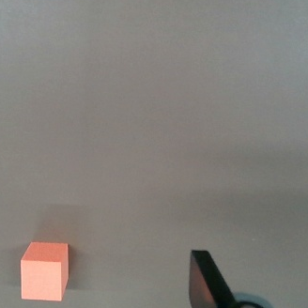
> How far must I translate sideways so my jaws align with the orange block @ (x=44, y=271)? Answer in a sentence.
That's 0.084 meters left.
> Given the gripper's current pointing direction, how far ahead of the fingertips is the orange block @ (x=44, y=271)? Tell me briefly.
Something like 0.348 meters.
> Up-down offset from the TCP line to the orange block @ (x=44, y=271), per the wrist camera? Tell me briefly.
Estimate: 0.198 meters down.
